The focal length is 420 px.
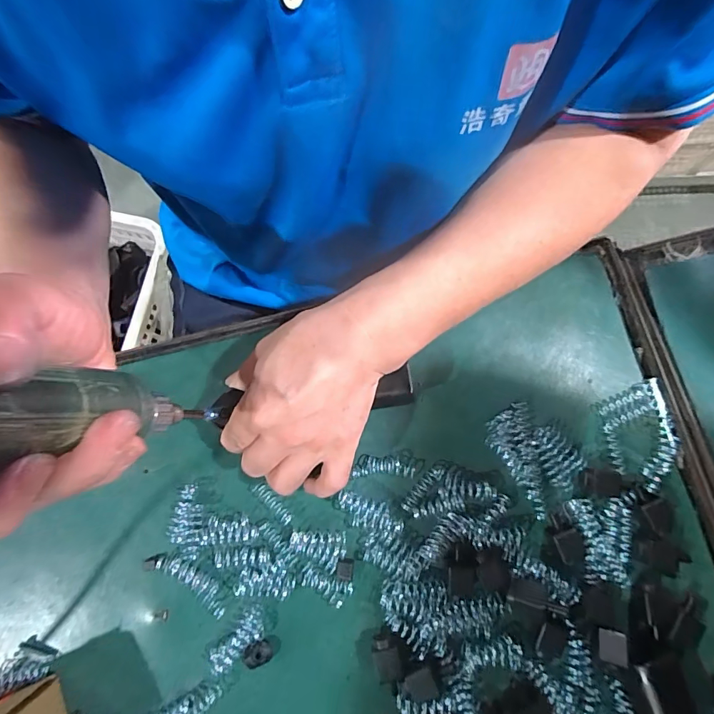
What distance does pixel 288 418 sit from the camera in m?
0.25

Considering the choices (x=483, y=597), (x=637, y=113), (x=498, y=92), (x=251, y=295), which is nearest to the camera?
(x=498, y=92)

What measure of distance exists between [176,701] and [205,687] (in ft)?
0.08

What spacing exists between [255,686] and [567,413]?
12.24 inches

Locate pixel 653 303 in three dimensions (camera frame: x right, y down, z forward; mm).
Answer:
(242, -44, 340)

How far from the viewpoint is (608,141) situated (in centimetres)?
24.3

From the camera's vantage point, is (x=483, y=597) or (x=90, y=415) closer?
(x=90, y=415)

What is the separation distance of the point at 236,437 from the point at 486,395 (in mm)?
197

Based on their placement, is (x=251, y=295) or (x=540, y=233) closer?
(x=540, y=233)

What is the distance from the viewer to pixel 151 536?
0.32 metres

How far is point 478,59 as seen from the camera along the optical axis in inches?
7.29

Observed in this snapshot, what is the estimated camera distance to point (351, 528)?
1.045 feet

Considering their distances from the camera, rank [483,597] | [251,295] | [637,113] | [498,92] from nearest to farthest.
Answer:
[498,92] → [637,113] → [483,597] → [251,295]

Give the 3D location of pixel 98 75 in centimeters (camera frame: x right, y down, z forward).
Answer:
(-12.5, -13.6, 20.2)

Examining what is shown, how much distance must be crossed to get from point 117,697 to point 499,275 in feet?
1.29

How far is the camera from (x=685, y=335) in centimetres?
34.1

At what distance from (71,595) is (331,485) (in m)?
0.22

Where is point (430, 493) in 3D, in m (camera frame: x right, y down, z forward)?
(0.056, 0.104, 0.320)

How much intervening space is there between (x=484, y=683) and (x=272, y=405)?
0.831 feet

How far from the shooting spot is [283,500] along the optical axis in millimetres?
323

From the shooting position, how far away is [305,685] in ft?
0.99

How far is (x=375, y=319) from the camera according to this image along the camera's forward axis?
0.809 feet

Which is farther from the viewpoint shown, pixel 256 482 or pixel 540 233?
pixel 256 482
